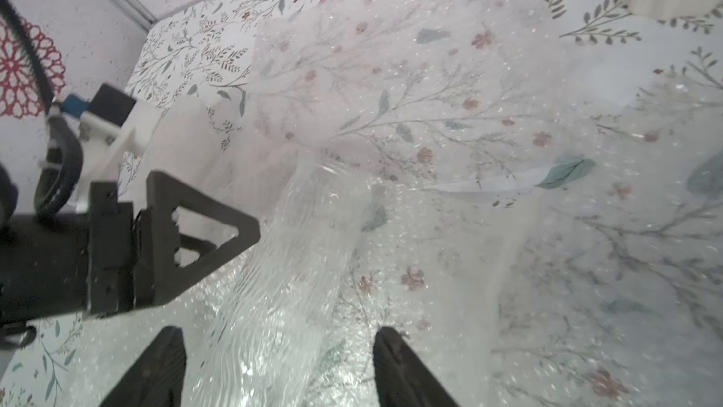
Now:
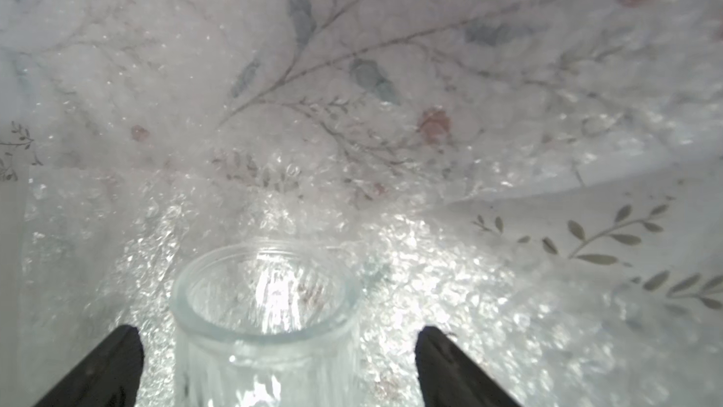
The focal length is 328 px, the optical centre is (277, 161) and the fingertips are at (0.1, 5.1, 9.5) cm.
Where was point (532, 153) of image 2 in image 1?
[461, 172]
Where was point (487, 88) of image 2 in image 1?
[450, 144]
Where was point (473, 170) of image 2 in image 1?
[436, 175]
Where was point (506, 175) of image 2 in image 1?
[449, 180]
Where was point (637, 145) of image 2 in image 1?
[503, 176]
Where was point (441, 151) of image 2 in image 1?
[425, 166]
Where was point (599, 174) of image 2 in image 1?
[487, 185]
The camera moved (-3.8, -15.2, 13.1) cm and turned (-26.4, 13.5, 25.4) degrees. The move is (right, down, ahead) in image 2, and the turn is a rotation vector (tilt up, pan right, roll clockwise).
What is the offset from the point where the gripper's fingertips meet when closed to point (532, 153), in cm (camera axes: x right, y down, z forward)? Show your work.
Same point in image 1: (461, 172)
Lens distortion: small
Without the rotation = (461, 172) rotated by (26.4, -13.5, -25.4) degrees = (342, -48)
Disparity in y = -48 - 153 = -201 px
Pixels from centre = -48 - 161 = -209 px
Depth = (focal length · move down - pixels from centre · move ahead) / disparity = (328 · (-15.2) - (-209) · 13.1) / (-201) = (-4985.6 - (-2737.9)) / (-201) = -2247.7 / (-201) = 11.2 cm
Right of the camera = (x - centre x) · depth / focal length = (532 - 277) · 11.2 / 328 = 8.7 cm
Down from the camera = (y - centre y) · depth / focal length = (153 - 161) · 11.2 / 328 = -0.3 cm
From the fingertips = (right, down, depth) - fingertips = (8.7, -0.3, 11.2) - (0.1, 5.1, 9.5) = (8.6, -5.4, 1.7) cm
Would closing now pinch that exact spot? no
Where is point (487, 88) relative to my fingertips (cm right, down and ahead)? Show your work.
Same point in image 1: (450, 144)
Lens distortion: small
Without the rotation = (450, 144) rotated by (26.4, -13.5, -25.4) degrees = (323, -77)
Disparity in y = -77 - 88 = -165 px
Pixels from centre = -77 - 161 = -238 px
Depth = (focal length · move down - pixels from centre · move ahead) / disparity = (328 · (-15.2) - (-238) · 13.1) / (-165) = (-4985.6 - (-3117.8)) / (-165) = -1867.8 / (-165) = 11.3 cm
Right of the camera = (x - centre x) · depth / focal length = (487 - 277) · 11.3 / 328 = 7.2 cm
Down from the camera = (y - centre y) · depth / focal length = (88 - 161) · 11.3 / 328 = -2.5 cm
From the fingertips = (right, down, depth) - fingertips = (7.2, -2.5, 11.3) - (0.1, 5.1, 9.5) = (7.1, -7.6, 1.8) cm
Would closing now pinch that exact spot? no
